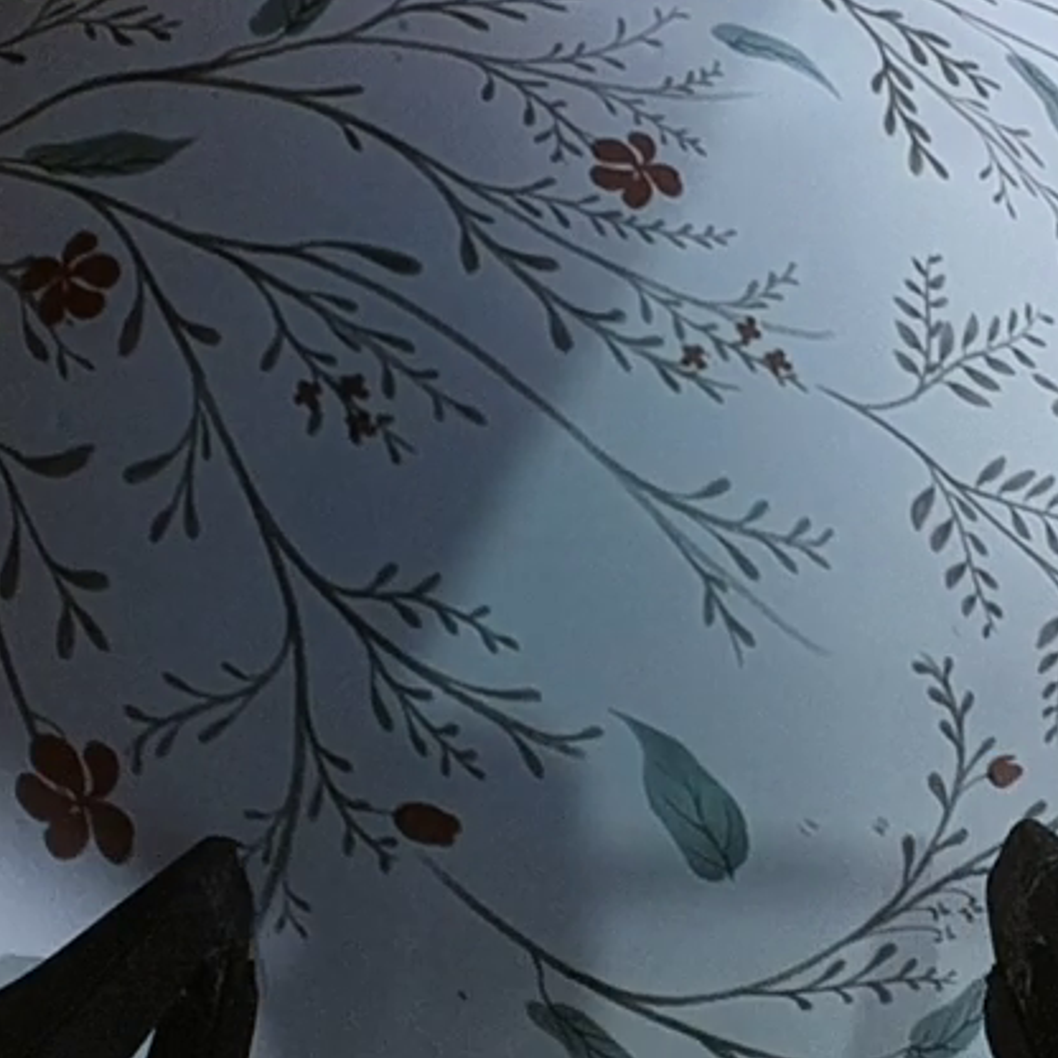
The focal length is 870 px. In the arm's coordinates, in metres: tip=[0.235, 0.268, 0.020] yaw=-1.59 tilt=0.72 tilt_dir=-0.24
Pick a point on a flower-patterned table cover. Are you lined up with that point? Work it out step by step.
Flower-patterned table cover: pixel (596, 398)
Spot straight below the gripper: (600, 869)
Error right in the picture ≈ 0.001 m
Error up in the picture ≈ 0.065 m
Picture right, in the arm's axes = (cos(yaw), sin(yaw)) = (cos(-1.59), sin(-1.59)) = (-0.019, -1.000)
Picture up, in the arm's axes = (-sin(yaw), cos(yaw)) = (1.000, -0.019)
Move = error right · picture right + error up · picture up = 0.001 · (-0.019, -1.000) + 0.065 · (1.000, -0.019) = (0.065, -0.002) m
New position = tip + move = (0.235, 0.268) + (0.065, -0.002) = (0.300, 0.266) m
Distance to move = √(0.065² + (-0.002)²) = 0.065 m
Lined up (within 0.02 m)? 0.065 ≥ 0.02, so no
